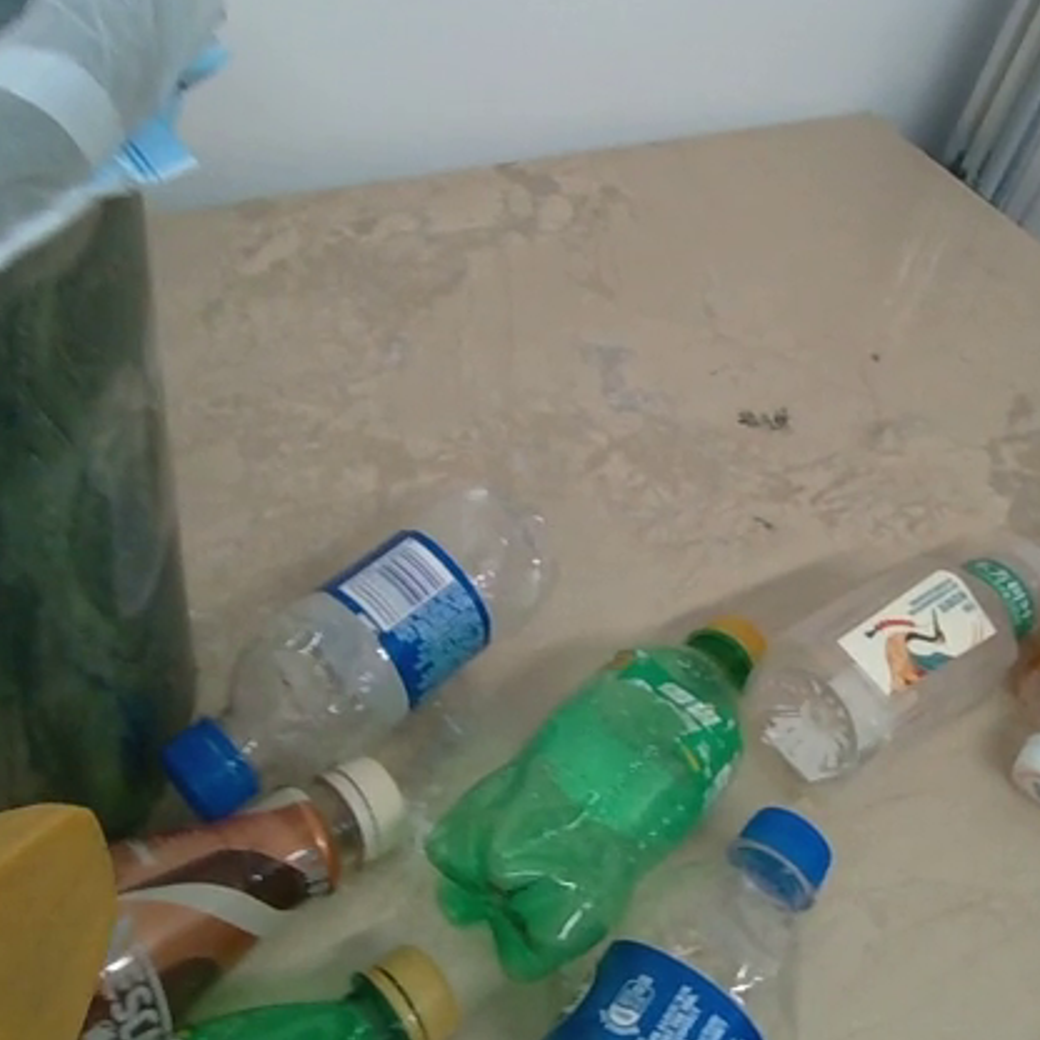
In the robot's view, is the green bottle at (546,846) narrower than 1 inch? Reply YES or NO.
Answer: NO.
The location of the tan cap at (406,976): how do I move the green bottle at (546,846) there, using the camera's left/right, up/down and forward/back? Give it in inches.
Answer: left by 1.6; down by 1.4; back by 0.2
